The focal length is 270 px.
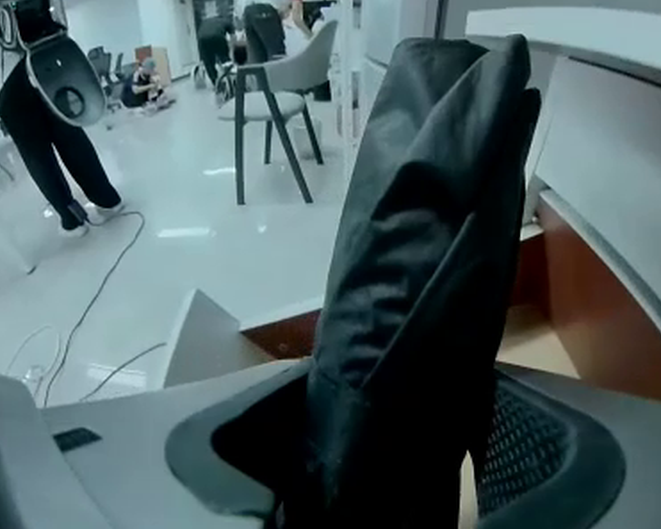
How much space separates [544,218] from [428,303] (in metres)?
0.16

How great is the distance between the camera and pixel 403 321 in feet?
0.21

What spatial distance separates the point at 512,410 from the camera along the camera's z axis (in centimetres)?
6.0

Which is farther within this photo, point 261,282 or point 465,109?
point 261,282

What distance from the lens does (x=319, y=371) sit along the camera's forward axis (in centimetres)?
7.6

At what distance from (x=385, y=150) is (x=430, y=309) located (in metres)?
0.04

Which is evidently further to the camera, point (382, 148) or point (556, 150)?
point (556, 150)

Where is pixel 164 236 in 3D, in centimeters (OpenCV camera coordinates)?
(-77.4, -11.5, 119.7)

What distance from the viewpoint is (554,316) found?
177 mm

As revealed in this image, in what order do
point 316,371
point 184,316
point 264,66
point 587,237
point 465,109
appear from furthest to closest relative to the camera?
point 264,66 → point 184,316 → point 587,237 → point 316,371 → point 465,109

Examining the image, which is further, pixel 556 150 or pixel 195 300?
pixel 195 300

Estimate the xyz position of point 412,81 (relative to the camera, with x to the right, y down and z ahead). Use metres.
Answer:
(0.022, -0.055, 0.066)

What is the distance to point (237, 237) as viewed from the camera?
3.778 ft

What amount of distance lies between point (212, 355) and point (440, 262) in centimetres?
20.3

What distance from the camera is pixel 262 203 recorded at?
130.0 cm

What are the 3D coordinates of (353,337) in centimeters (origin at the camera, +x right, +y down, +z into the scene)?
(0.6, 1.9, 6.9)

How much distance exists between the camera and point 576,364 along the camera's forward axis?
0.16 m

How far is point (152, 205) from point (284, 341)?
1524 mm

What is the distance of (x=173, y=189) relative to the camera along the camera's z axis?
4.876ft

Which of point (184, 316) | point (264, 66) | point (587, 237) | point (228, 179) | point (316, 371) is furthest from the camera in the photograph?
point (228, 179)

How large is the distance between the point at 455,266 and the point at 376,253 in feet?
0.07

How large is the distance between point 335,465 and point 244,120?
1.20 metres

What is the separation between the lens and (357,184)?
76 millimetres
